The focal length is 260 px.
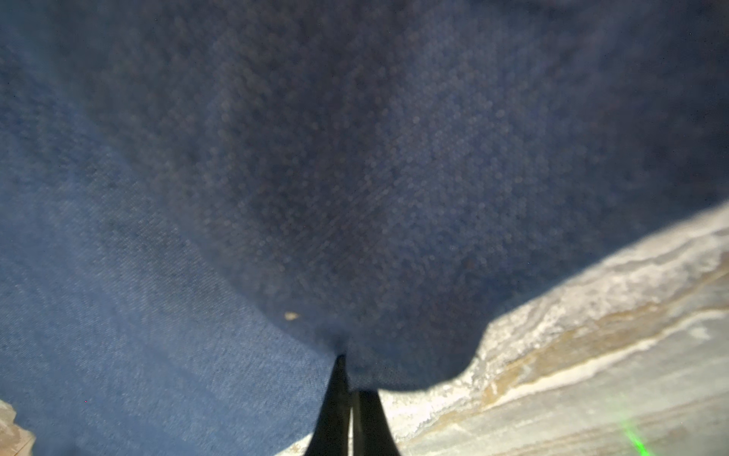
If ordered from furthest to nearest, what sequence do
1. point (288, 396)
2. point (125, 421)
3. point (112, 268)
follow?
point (125, 421) → point (288, 396) → point (112, 268)

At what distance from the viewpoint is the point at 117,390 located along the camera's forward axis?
12.4 centimetres

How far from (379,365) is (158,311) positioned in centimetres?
8.5

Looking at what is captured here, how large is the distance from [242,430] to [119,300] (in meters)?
0.085

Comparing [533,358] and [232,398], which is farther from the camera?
[232,398]

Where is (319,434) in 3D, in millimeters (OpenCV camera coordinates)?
(-7, 48, 62)

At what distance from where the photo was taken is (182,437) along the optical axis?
0.454ft

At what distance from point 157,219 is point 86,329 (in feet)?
0.221

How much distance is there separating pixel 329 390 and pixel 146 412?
0.398 ft

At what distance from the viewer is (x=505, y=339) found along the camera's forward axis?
3.12 inches

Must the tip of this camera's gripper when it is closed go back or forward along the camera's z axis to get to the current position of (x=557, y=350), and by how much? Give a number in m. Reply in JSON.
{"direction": "back", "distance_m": 0.018}

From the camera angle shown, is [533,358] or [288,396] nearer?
[533,358]

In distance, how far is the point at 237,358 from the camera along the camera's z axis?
0.344 ft

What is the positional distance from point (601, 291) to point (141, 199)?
0.129 meters

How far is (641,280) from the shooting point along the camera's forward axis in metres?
0.061

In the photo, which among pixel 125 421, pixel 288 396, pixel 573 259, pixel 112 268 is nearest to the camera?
pixel 573 259

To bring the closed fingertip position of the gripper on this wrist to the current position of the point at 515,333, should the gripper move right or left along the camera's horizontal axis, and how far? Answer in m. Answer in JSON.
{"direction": "right", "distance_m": 0.052}

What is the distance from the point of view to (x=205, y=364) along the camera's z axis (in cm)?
11.0

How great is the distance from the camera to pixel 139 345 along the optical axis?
108 mm

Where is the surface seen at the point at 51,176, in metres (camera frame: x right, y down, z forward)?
(-0.085, -0.013, 0.074)

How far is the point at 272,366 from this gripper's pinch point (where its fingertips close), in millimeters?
31

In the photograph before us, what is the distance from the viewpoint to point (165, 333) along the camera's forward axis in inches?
4.06

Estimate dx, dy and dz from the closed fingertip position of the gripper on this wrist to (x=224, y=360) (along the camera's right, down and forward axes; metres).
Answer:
(-0.050, 0.003, 0.012)

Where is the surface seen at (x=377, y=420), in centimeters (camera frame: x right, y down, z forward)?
(0.8, 4.7, 6.5)

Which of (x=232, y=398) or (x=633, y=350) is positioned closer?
(x=633, y=350)

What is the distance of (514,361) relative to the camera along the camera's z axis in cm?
8.3

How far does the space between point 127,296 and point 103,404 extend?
8.3 cm
